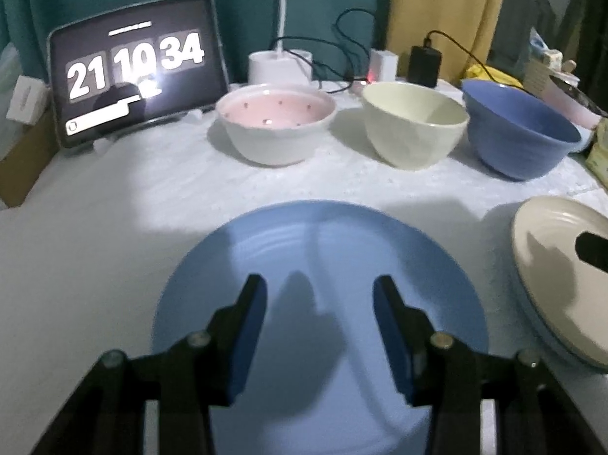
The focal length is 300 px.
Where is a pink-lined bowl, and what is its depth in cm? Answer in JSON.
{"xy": [293, 110], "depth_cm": 33.1}
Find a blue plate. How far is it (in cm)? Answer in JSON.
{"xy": [320, 426], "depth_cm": 12.5}
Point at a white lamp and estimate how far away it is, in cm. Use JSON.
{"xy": [268, 66], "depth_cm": 36.6}
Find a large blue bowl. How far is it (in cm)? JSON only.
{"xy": [519, 136], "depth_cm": 24.0}
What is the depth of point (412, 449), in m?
0.111
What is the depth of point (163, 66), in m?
0.323
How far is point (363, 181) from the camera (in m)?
0.286
